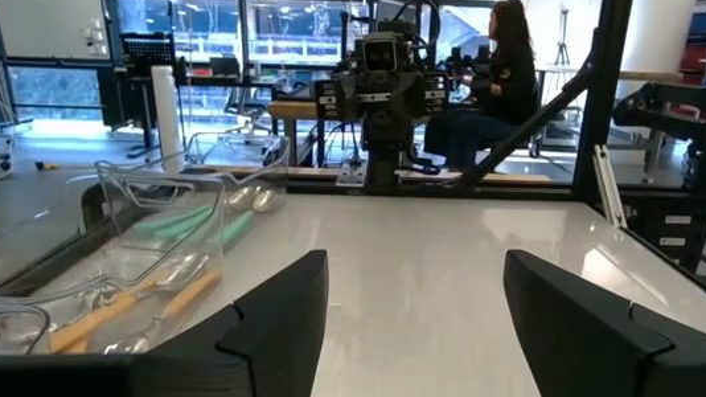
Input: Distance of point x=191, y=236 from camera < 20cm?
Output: No.
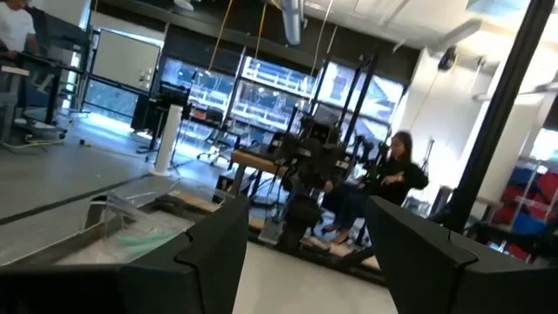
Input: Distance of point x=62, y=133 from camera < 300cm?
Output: No.
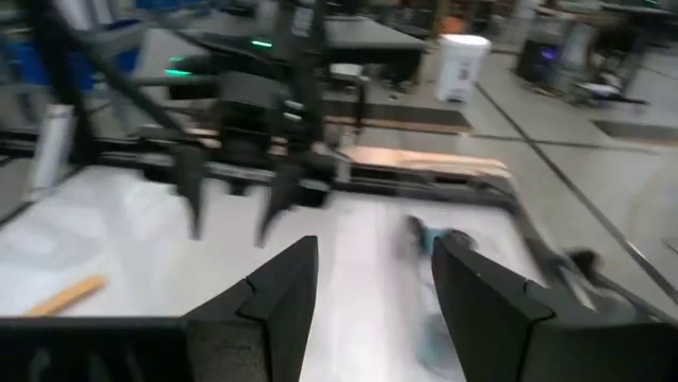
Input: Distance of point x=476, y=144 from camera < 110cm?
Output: No.
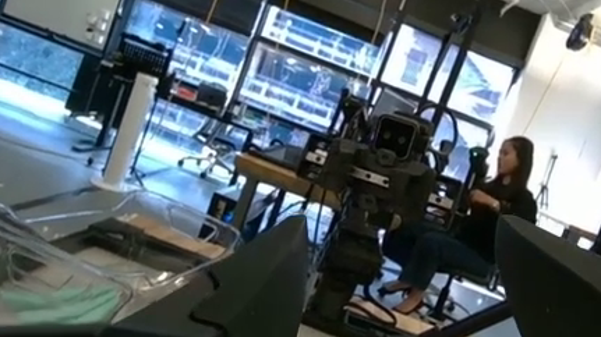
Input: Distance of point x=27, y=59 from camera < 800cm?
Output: Yes.
